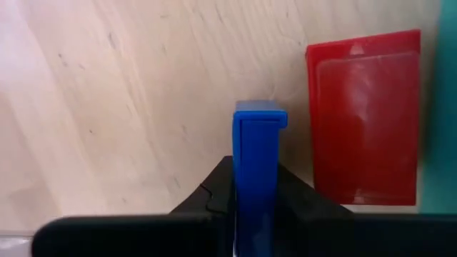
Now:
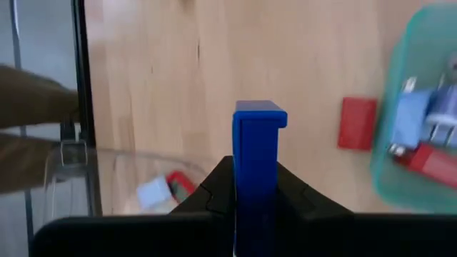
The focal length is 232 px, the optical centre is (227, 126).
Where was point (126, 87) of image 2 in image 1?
out of view
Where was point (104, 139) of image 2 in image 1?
out of view
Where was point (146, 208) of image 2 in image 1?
out of view
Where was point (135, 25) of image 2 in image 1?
out of view
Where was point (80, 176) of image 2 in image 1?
out of view
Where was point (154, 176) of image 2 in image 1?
out of view
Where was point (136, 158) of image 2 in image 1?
out of view
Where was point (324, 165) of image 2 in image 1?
hidden
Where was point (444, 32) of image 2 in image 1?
out of view
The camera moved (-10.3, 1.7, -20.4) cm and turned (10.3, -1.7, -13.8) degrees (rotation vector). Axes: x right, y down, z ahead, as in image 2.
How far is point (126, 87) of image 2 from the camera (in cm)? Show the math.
Match in image 1: out of view, so can't triangulate
Depth: about 40.4 cm
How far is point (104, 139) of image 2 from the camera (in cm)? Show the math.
Match in image 1: out of view, so can't triangulate
Depth: about 41.9 cm
